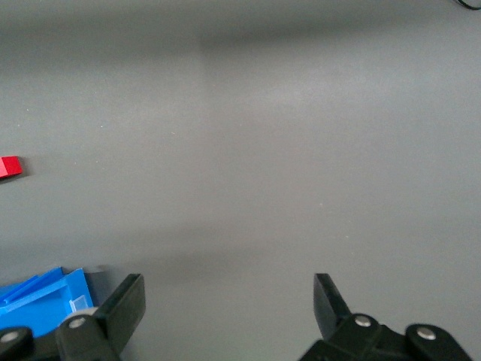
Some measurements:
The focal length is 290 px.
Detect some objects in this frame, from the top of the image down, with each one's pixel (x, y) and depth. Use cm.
red block: [10, 166]; 55.8 cm
blue plastic bin: [40, 304]; 59.8 cm

